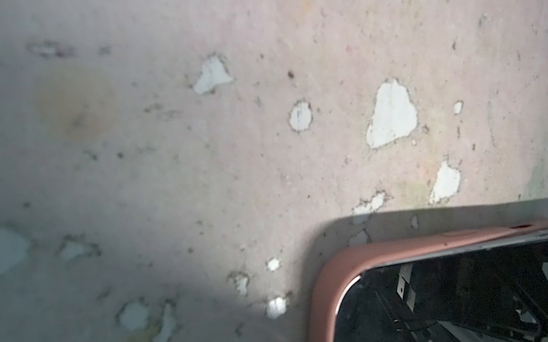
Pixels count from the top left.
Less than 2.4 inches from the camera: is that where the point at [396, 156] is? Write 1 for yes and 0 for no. 0
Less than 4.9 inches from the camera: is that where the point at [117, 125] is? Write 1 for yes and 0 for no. 1
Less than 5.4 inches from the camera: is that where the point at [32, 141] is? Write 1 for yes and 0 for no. 1
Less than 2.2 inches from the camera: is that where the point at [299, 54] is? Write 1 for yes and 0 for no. 0
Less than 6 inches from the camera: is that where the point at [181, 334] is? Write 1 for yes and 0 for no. 1
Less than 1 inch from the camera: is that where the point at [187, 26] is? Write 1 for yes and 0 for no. 0
